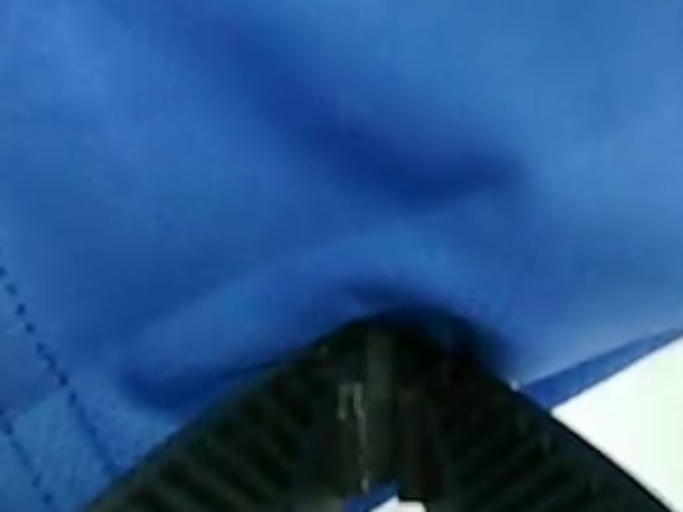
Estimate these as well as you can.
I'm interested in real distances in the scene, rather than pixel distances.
distance from pixel x=624, y=252 to pixel x=634, y=382 is roughly 2.2 centimeters
The z-distance from the camera to pixel x=596, y=15 is 11.4 centimeters.
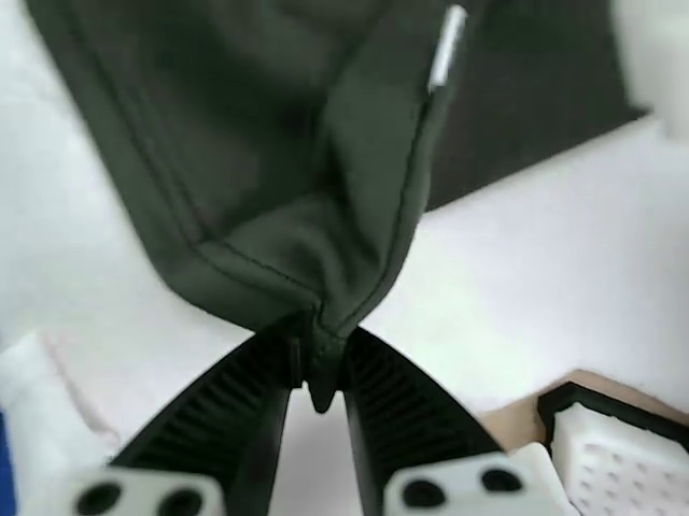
distance from pixel x=46, y=343 to pixel x=558, y=178 is roughly 18.4 centimeters
The z-distance from the camera to pixel x=554, y=253 is 16.0 centimeters.
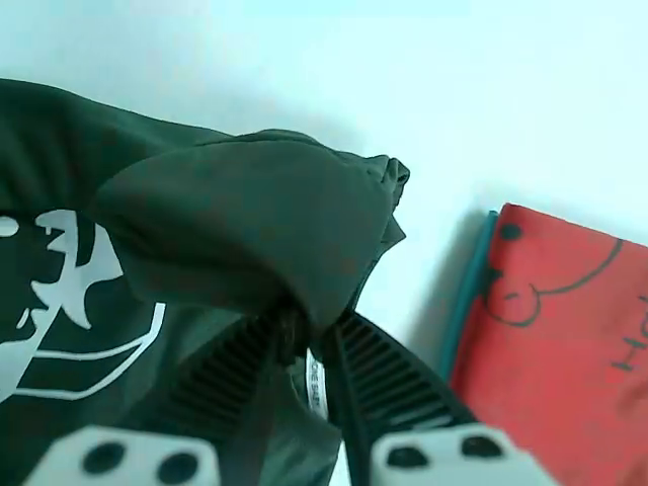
distance from pixel x=558, y=397 to pixel x=553, y=67 is roughly 17.3 centimeters
The z-distance from the camera to pixel x=558, y=397 is 21.3 centimeters.
